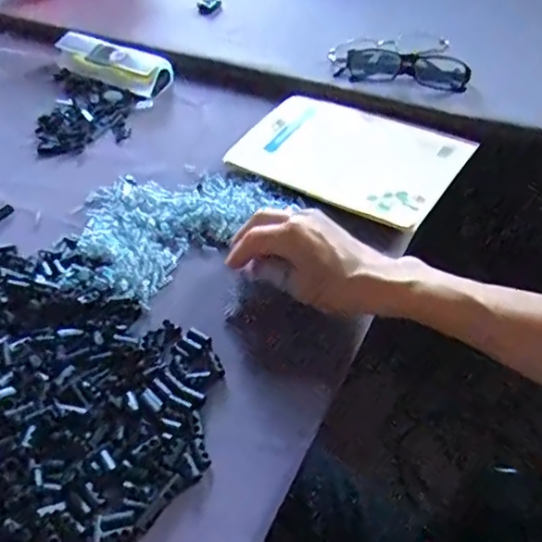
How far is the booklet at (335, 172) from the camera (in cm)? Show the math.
Endpoints: (247, 131), (447, 188)
Actual size ≈ 19.9 cm
Apparent size = √((447 − 247)² + (188 − 131)²) = 208 px
Focal length ≈ 560 px
Distance = focal length × actual size / apparent size = 560 × 19.9 / 208 = 53.6 cm
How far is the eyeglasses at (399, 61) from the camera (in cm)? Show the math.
Endpoints: (327, 54), (470, 68)
Actual size ≈ 15.7 cm
Apparent size = √((470 − 327)² + (68 − 54)²) = 144 px
Distance = focal length × actual size / apparent size = 560 × 15.7 / 144 = 61.1 cm
